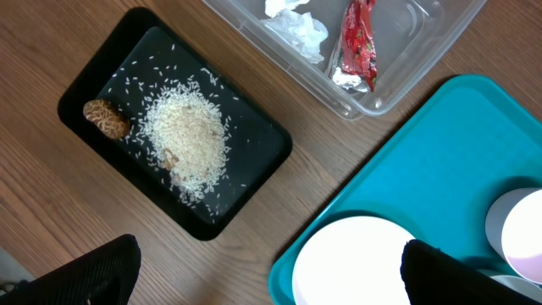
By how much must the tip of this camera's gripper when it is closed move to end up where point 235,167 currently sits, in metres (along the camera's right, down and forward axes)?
(-0.051, -0.014, 0.290)

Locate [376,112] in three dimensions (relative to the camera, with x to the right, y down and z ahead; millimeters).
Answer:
(109, -43, 287)

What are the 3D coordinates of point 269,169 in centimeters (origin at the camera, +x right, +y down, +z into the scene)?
(-0.4, 2.2, 38.5)

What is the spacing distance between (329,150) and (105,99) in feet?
1.059

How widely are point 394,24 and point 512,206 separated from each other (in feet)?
0.884

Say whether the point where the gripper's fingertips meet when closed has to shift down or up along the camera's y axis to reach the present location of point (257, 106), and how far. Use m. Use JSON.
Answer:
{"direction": "up", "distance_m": 0.098}

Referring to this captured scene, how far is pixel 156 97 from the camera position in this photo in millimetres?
381

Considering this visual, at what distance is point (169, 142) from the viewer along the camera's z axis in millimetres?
384

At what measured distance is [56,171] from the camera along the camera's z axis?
401mm

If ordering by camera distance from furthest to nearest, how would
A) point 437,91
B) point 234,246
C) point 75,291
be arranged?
point 234,246
point 437,91
point 75,291

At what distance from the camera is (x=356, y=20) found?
0.333 metres

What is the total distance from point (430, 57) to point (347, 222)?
0.222 metres

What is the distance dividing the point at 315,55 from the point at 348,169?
6.26 inches

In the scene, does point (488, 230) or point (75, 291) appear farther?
point (488, 230)

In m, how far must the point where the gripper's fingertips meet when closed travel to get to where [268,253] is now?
0.320

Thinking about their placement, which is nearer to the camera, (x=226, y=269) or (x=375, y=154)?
(x=375, y=154)

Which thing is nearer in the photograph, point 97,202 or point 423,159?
point 423,159

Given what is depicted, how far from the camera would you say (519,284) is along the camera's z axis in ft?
1.098

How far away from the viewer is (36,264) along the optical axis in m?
0.414

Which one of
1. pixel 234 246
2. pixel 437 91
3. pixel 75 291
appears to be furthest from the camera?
pixel 234 246

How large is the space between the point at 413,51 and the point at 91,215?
20.12 inches

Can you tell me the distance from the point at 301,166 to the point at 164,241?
227 millimetres

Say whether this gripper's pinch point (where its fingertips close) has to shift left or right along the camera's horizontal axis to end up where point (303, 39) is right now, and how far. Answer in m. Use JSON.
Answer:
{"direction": "right", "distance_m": 0.039}

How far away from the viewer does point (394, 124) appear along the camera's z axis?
1.223 ft

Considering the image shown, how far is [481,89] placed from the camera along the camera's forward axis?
35.4cm

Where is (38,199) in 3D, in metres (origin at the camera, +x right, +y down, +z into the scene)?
(-0.348, 0.068, 0.405)

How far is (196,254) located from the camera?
0.401 metres
